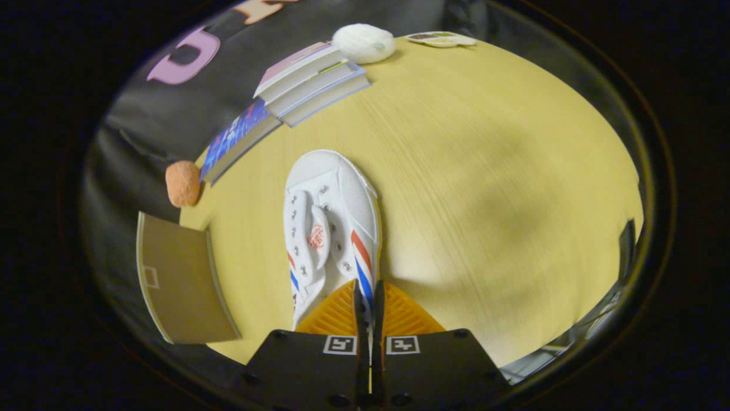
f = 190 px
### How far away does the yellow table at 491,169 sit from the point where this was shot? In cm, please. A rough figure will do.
16 centimeters, roughly.

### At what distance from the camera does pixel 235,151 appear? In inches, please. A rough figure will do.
It's about 13 inches away.

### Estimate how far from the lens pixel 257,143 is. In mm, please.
I'd say 321 millimeters.

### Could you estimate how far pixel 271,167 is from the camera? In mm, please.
I'd say 277 millimeters.

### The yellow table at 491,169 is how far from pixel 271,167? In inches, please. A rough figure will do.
Around 12 inches, point to point.

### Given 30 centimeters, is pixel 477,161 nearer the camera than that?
yes

